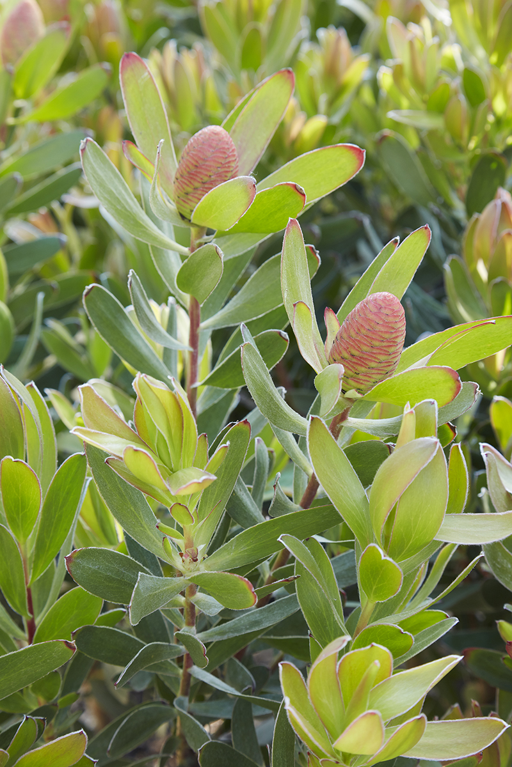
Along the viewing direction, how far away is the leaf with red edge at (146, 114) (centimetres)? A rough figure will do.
51 cm.
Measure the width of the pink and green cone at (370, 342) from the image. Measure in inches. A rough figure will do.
1 in.
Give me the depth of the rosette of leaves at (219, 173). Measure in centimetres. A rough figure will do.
47 cm.
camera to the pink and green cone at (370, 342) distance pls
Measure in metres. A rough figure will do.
0.42 m.
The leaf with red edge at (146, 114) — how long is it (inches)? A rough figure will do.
3 in.
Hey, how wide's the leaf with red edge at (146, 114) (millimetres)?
19 mm.
